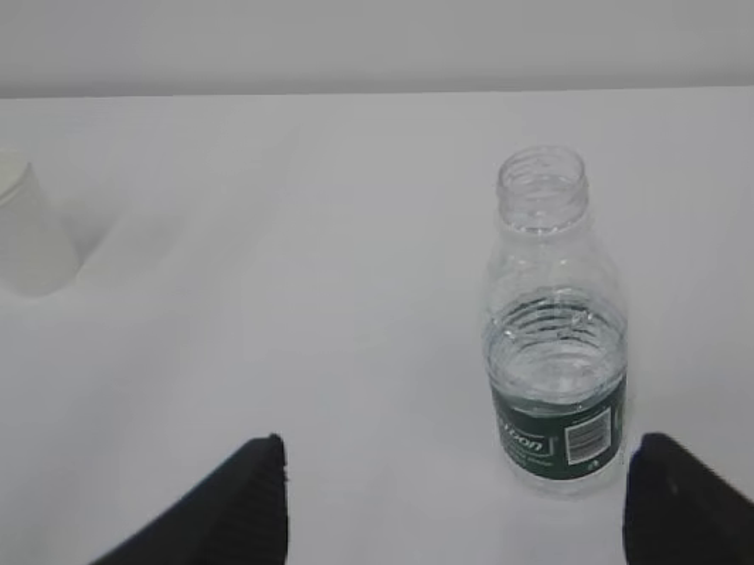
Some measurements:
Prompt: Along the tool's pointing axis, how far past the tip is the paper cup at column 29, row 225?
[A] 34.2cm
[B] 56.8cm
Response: [A] 34.2cm

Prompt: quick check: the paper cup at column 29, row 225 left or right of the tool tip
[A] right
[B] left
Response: [B] left

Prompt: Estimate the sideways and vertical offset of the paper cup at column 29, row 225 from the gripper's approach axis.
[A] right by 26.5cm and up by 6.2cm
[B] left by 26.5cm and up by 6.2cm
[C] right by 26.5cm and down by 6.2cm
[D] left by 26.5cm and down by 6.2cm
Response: [D] left by 26.5cm and down by 6.2cm

